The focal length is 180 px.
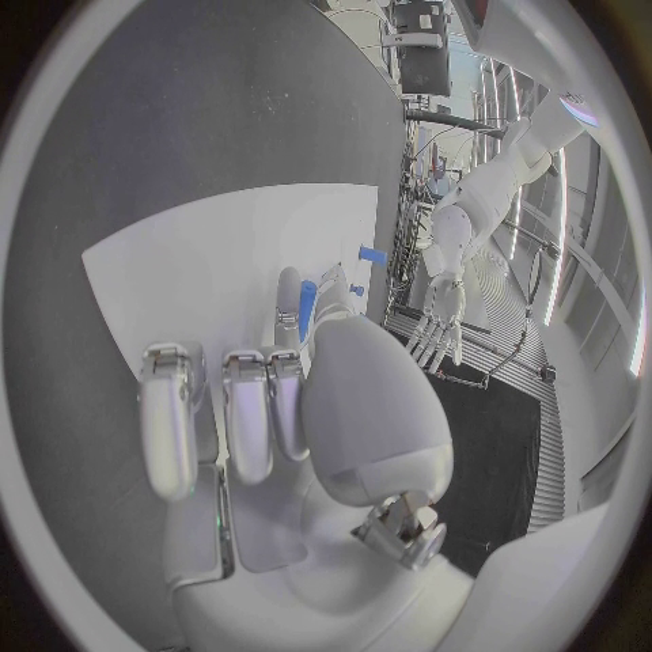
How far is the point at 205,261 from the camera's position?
0.095m

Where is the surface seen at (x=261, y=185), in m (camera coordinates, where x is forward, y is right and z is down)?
(0.113, -0.042, -0.080)

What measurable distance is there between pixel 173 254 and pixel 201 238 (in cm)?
1.9

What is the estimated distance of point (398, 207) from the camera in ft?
1.878

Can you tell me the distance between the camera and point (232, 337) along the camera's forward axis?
0.412ft

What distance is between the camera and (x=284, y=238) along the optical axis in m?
0.146

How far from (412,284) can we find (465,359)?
0.469m

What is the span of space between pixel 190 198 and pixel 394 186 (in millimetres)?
546

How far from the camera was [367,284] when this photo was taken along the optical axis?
39.6cm

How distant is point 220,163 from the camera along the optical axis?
0.275 ft

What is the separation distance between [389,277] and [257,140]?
656 millimetres

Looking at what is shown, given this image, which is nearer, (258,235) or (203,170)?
(203,170)

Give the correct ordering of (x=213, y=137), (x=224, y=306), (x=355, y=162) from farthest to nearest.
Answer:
(x=355, y=162)
(x=224, y=306)
(x=213, y=137)

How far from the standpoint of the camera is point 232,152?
8.8 centimetres

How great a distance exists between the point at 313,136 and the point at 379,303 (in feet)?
1.724

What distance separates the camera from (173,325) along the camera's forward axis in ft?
0.280

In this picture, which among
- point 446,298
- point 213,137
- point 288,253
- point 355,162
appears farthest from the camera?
point 446,298

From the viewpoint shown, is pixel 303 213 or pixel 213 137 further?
pixel 303 213

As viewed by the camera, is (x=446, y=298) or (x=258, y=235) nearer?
(x=258, y=235)

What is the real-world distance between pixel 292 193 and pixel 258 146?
4.6cm

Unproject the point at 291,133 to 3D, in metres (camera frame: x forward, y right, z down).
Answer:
(0.119, -0.024, -0.127)

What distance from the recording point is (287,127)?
11.4cm

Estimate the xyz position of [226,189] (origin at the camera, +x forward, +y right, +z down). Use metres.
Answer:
(0.093, -0.058, -0.067)
